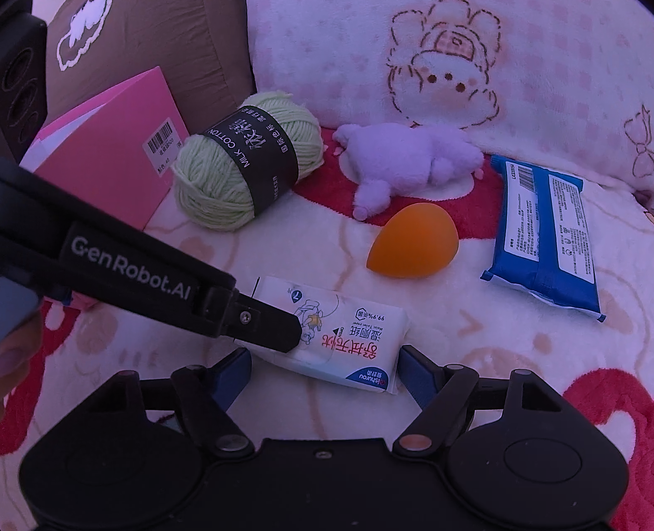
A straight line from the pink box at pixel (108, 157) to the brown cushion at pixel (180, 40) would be 0.151 m long.
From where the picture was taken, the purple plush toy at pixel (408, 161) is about 0.201 m away.
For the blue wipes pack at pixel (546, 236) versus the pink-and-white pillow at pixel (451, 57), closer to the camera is the blue wipes pack.
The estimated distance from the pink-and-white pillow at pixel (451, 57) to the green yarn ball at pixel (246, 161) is 0.185 m.
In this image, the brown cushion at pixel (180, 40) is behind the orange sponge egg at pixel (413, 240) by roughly 0.067 m.
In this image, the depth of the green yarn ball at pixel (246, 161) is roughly 0.181 m.
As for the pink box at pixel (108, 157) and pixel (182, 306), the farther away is the pink box at pixel (108, 157).
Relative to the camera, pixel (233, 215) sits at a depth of 0.204 m.
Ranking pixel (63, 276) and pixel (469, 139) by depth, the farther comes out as pixel (469, 139).
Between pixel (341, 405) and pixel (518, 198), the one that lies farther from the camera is pixel (518, 198).
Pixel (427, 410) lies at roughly 0.067 m from the camera.
